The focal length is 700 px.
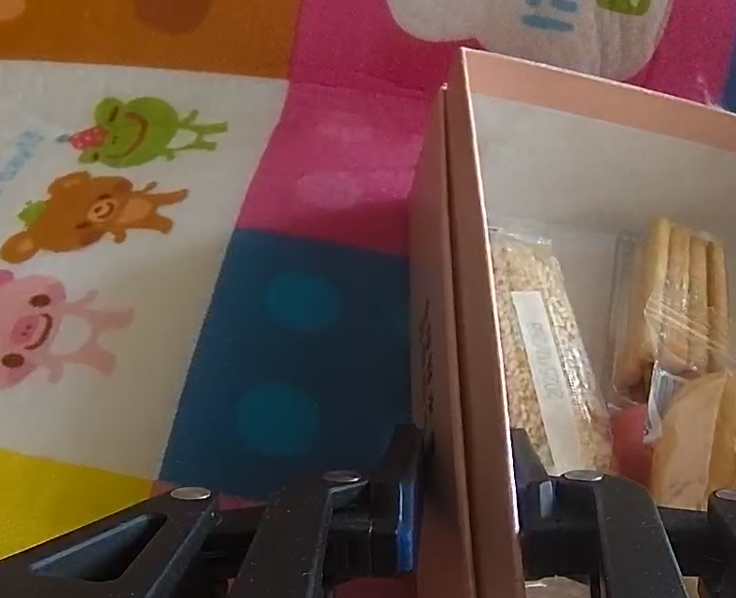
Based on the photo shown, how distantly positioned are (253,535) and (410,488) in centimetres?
2.7

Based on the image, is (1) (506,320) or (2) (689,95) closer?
(1) (506,320)

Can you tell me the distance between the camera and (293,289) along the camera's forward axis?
0.22 m

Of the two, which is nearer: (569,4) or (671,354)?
(671,354)

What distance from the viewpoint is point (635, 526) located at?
0.08m

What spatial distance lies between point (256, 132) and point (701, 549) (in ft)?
0.79

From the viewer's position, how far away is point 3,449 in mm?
175

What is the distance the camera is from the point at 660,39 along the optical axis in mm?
283

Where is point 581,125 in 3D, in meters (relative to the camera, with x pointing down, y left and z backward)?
(-0.058, -0.070, -0.222)

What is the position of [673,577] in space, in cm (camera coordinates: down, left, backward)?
(3.2, -3.4, -7.0)

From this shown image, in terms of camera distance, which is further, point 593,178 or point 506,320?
point 593,178

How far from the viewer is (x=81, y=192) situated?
259 mm

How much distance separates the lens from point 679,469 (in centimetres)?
15.7

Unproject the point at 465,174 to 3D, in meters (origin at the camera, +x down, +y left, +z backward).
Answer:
(-0.029, -0.023, -0.165)

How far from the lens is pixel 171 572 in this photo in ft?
0.26

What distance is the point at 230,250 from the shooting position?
0.759ft

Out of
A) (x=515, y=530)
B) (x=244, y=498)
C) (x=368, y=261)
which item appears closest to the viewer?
(x=515, y=530)

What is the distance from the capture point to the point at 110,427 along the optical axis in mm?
184

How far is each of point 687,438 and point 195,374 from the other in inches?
5.28

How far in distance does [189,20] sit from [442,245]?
188 millimetres

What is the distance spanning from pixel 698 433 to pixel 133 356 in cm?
15.7

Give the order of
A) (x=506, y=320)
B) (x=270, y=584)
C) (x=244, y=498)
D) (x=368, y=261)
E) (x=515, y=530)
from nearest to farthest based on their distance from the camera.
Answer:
(x=270, y=584) → (x=515, y=530) → (x=244, y=498) → (x=506, y=320) → (x=368, y=261)

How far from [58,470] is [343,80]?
202 millimetres
